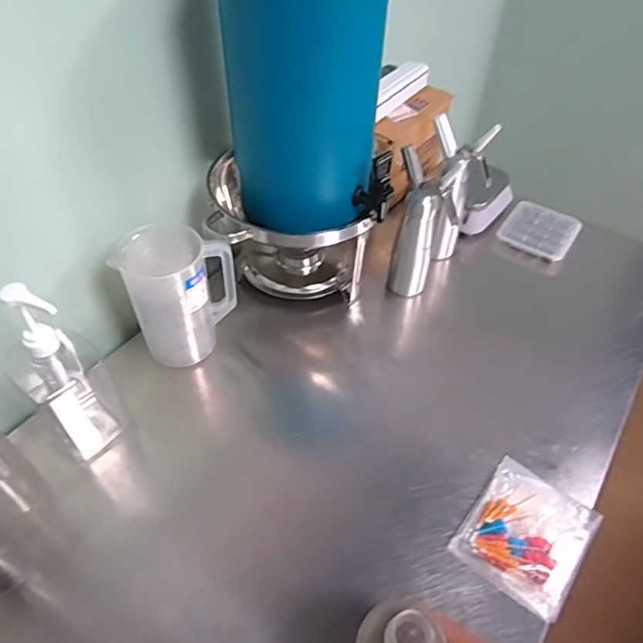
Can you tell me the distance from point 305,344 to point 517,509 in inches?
23.55

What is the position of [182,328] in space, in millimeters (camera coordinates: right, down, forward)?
(-242, 13, 924)

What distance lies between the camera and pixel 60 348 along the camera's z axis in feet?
2.437

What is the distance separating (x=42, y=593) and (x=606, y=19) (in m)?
2.786

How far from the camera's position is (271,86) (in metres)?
0.819

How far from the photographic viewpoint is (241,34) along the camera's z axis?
0.760 metres

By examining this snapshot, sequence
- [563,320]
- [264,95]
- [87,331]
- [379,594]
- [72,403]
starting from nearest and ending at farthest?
[379,594]
[264,95]
[87,331]
[72,403]
[563,320]

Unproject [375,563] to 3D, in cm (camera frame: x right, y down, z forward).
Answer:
(7.6, 34.4, 75.8)

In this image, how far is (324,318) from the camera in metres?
1.142

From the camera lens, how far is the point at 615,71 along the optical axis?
7.834 feet

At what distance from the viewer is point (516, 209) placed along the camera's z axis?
4.291ft

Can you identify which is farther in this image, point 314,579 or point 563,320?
point 563,320

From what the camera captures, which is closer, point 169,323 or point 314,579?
point 314,579

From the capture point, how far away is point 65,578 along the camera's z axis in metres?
0.848

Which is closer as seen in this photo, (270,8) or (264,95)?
(270,8)

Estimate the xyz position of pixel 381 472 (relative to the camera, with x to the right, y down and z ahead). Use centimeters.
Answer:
(15.6, 39.4, 139.2)

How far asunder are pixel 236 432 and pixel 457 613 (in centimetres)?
71.4

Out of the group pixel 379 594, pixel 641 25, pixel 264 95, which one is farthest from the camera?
pixel 641 25

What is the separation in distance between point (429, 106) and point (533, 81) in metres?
1.634

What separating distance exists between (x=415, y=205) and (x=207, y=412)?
66.8cm

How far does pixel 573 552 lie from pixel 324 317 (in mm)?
622

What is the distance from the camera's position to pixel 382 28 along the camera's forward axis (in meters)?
0.766

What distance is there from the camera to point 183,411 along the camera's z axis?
3.939 feet
